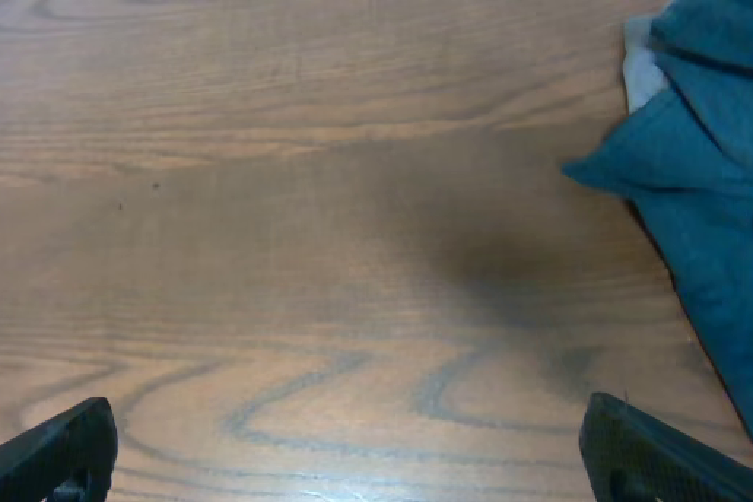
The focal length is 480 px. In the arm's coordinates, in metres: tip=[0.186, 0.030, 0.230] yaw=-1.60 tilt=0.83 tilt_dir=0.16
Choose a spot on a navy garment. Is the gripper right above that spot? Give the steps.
Navy garment: pixel (707, 158)
Going straight down, the gripper lands at: (417, 444)
Error right in the picture ~ 0.213 m
Error up in the picture ~ 0.186 m
Picture right, in the arm's axes = (cos(yaw), sin(yaw)) = (cos(-1.60), sin(-1.60)) = (-0.029, -1.000)
Picture up, in the arm's axes = (-sin(yaw), cos(yaw)) = (1.000, -0.029)
Move = error right * picture right + error up * picture up = 0.213 * (-0.029, -1.000) + 0.186 * (1.000, -0.029) = (0.180, -0.218) m
New position = tip + move = (0.186, 0.030) + (0.180, -0.218) = (0.366, -0.188) m
Length of the move = sqrt(0.180**2 + (-0.218)**2) = 0.283 m
Lined up (within 0.02 m)? 0.283 >= 0.02, so no
